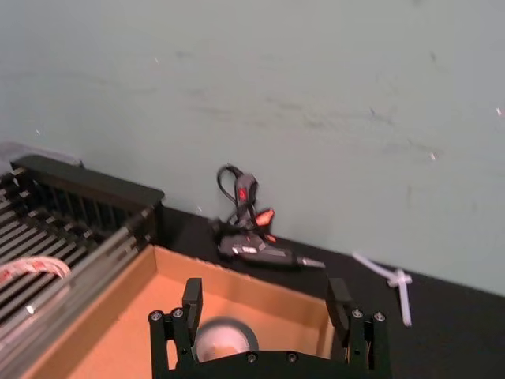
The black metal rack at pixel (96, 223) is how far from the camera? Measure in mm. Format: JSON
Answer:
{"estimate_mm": 384}
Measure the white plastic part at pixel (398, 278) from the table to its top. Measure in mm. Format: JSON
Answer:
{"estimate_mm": 22}
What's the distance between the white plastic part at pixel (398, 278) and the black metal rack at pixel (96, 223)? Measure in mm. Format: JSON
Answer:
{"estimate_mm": 363}
